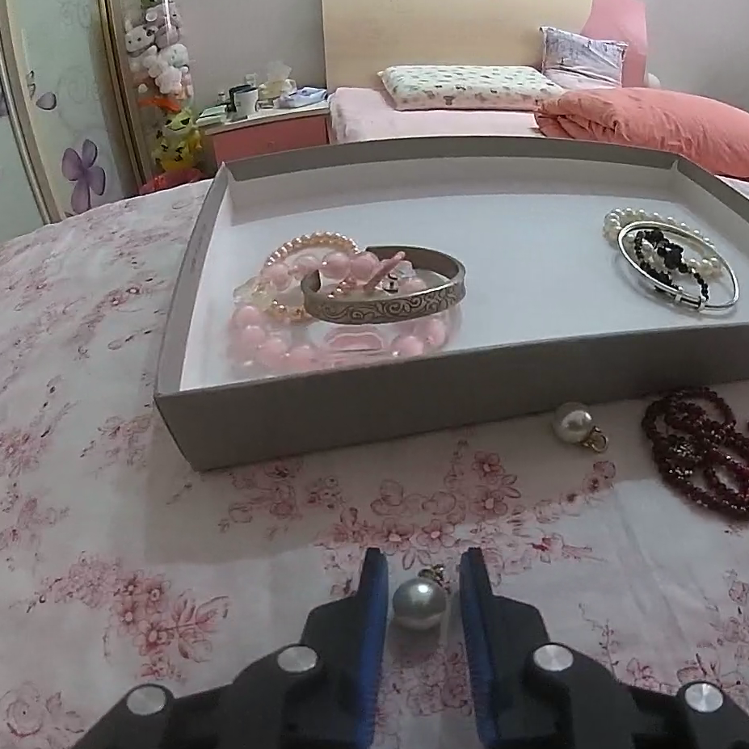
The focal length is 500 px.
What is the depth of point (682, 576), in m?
0.126
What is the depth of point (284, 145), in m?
1.540
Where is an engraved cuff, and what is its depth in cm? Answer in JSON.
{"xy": [385, 306], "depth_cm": 17.1}
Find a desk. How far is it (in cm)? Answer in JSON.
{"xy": [22, 565], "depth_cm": 12.1}
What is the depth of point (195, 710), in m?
0.065
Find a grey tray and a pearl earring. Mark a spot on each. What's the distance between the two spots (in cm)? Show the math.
Grey tray: pixel (507, 395), depth ≈ 14.9 cm
Pearl earring: pixel (419, 605), depth ≈ 11.6 cm
Difference across the image ≈ 6.0 cm
Depth difference = 14.9 − 11.6 = 3.3 cm
Distance = √(difference across the image² + depth difference²) = √(6.0² + 3.3²) = 6.8 cm
